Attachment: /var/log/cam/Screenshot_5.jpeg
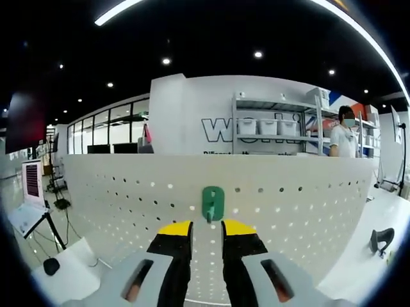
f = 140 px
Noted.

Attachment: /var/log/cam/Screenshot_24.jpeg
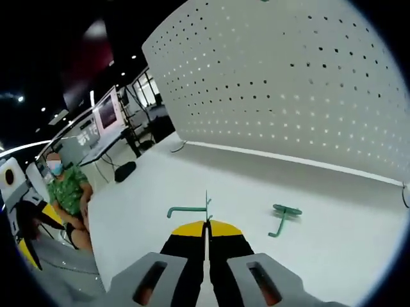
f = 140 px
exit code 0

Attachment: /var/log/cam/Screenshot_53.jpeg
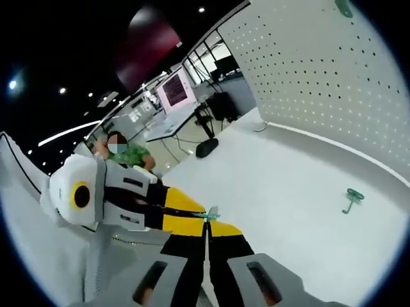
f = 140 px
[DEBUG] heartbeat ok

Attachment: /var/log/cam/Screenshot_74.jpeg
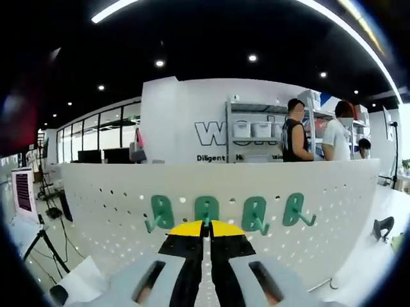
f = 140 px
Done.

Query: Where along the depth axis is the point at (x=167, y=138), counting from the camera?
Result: ~242.5 centimeters
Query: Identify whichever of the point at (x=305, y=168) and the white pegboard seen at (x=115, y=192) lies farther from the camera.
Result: the white pegboard seen at (x=115, y=192)
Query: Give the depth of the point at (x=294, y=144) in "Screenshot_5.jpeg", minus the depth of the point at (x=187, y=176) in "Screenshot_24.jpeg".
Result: 199.4 centimeters
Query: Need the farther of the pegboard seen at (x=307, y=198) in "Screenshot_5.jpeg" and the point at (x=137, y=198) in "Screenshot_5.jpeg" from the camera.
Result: the point at (x=137, y=198) in "Screenshot_5.jpeg"
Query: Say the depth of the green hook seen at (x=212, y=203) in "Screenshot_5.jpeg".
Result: ~14.8 centimeters
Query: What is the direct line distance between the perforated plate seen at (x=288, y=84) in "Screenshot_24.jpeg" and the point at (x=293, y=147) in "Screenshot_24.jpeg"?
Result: ~11.6 centimeters
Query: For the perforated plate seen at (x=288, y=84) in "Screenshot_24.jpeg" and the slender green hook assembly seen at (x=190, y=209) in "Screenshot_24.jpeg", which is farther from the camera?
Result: the slender green hook assembly
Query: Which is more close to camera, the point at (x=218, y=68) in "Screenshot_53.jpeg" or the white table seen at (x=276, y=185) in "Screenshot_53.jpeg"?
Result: the white table seen at (x=276, y=185) in "Screenshot_53.jpeg"
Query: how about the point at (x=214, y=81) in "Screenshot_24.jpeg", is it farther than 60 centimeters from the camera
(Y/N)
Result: N
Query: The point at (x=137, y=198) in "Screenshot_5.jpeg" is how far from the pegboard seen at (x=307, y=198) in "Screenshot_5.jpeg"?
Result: ~22.8 centimeters
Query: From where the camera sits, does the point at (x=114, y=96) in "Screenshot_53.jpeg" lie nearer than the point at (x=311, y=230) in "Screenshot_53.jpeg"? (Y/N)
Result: N
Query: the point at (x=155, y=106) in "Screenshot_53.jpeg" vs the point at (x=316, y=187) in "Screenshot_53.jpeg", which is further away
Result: the point at (x=155, y=106) in "Screenshot_53.jpeg"
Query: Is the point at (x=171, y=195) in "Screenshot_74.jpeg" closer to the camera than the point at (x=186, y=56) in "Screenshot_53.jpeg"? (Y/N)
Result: Y
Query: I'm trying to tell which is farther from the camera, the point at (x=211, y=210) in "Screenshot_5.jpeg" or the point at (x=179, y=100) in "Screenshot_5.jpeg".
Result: the point at (x=179, y=100) in "Screenshot_5.jpeg"
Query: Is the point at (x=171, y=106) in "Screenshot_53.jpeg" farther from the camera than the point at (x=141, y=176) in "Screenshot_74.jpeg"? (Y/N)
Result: Y
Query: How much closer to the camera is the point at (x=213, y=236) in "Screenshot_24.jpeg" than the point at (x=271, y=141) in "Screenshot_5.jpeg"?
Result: 229.1 centimeters
